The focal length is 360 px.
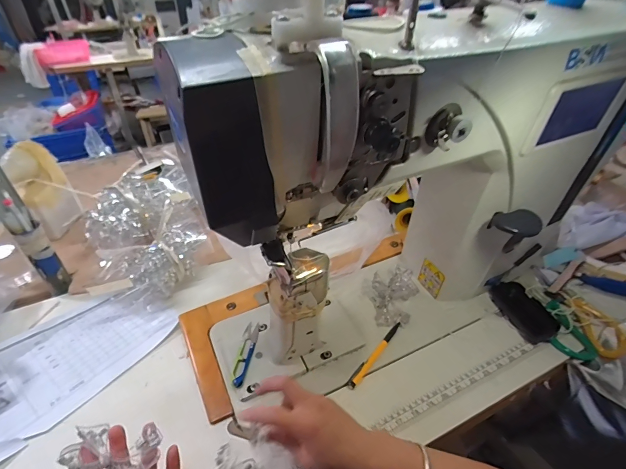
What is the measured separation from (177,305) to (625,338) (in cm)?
70.5

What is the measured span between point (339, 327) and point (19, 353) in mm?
505

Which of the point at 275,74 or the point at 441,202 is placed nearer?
the point at 275,74

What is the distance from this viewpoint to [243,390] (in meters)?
0.480

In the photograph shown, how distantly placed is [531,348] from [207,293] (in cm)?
54.0

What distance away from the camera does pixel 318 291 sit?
1.430 ft

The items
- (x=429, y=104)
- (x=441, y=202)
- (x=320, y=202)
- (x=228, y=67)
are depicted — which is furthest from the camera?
(x=441, y=202)

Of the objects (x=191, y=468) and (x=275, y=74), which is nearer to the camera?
(x=275, y=74)

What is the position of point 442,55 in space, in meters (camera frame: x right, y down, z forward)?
(0.100, -0.137, 0.277)

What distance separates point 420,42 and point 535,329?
18.07 inches

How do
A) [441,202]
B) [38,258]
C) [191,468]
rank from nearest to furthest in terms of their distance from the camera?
[191,468] < [441,202] < [38,258]

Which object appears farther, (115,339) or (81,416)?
(115,339)

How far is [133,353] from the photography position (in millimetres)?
554

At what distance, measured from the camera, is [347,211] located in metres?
0.369

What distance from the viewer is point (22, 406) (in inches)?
18.95

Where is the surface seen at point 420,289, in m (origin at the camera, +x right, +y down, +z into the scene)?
(0.181, 0.094, 0.602)

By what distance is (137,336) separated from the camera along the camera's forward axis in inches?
22.79

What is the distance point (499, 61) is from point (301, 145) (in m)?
0.173

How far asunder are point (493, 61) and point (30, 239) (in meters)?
0.702

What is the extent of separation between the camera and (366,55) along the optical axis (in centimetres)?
26.5

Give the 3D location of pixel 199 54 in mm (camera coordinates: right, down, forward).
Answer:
(-75, -120, 239)

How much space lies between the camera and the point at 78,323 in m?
0.601

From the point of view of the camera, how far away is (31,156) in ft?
2.562
